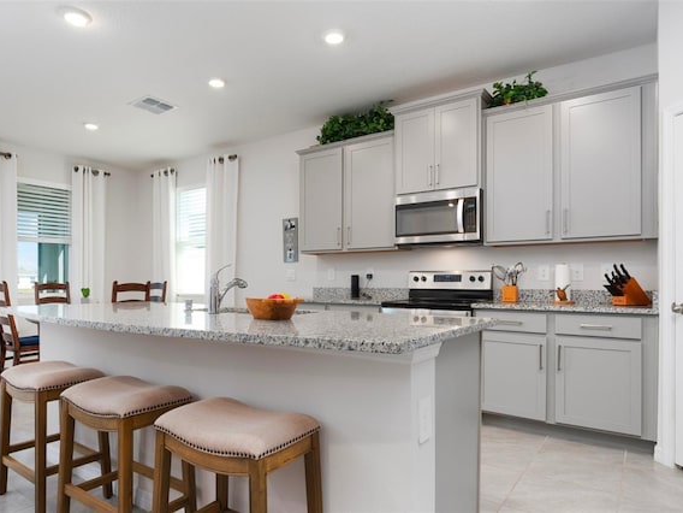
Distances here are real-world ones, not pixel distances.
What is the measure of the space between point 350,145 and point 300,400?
116 inches

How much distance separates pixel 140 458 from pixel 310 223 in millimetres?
2655

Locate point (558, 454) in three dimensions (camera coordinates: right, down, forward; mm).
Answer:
(1299, 1183, 2760)

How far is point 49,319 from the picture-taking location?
199 cm

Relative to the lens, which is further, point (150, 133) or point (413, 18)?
point (150, 133)

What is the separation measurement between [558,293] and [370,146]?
6.25 ft

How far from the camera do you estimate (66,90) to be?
378 cm

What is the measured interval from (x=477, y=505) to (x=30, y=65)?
12.9 ft

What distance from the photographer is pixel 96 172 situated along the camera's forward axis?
6.00m

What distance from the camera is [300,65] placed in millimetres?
3374

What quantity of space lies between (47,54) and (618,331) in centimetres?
411

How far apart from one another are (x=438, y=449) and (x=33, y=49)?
11.5 feet

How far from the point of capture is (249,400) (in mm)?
1701

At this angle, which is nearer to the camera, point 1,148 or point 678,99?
point 678,99

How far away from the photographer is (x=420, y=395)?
4.44 ft

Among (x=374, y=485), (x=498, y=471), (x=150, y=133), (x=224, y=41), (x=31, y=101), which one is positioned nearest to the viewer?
(x=374, y=485)

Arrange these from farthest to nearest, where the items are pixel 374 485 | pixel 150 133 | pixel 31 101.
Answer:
pixel 150 133, pixel 31 101, pixel 374 485

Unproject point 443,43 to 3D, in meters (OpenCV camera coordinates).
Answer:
(0.67, -1.41, 3.06)

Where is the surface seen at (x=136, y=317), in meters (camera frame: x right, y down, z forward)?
(-0.84, 0.25, 1.89)

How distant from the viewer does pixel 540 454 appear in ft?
9.04

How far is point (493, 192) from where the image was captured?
134 inches

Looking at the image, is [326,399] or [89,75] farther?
[89,75]

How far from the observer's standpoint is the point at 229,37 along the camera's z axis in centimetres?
299
